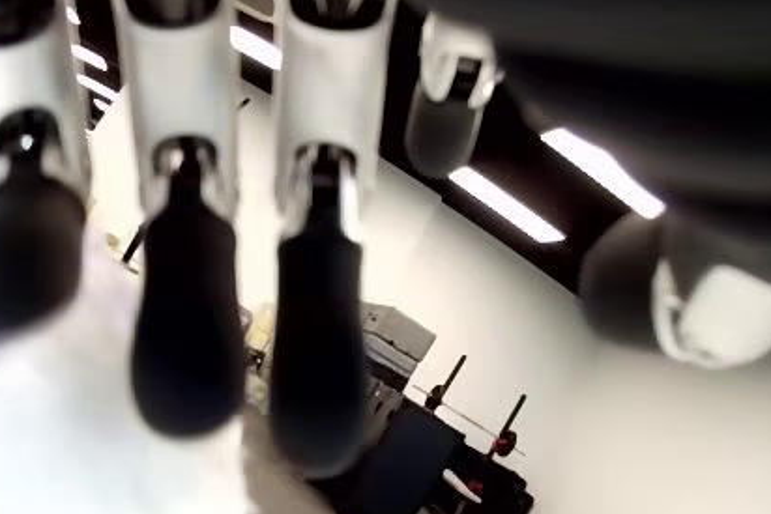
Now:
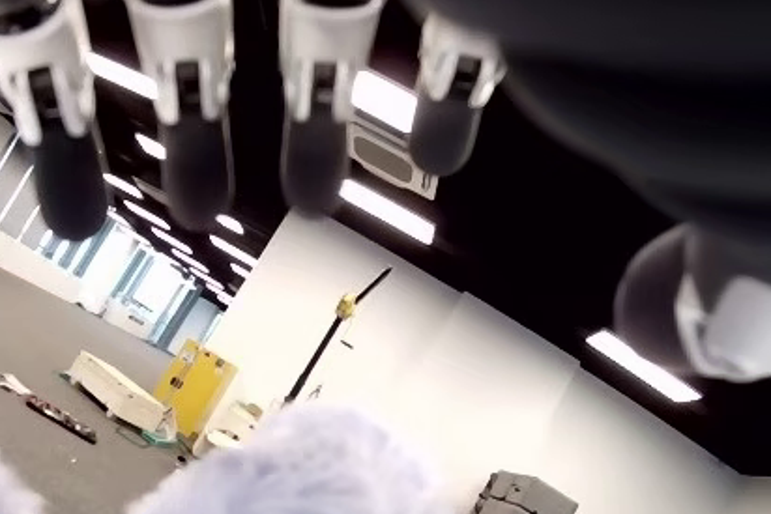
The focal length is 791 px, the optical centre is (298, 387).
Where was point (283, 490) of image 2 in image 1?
out of view
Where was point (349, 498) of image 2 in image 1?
out of view
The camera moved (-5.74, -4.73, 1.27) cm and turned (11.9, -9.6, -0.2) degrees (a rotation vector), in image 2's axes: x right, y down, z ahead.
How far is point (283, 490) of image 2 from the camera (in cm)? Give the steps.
Same point in image 1: out of view, so can't triangulate
Estimated depth ≈ 10.8 cm
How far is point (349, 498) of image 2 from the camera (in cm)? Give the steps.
Same point in image 1: out of view, so can't triangulate
Estimated depth ≈ 11.1 cm
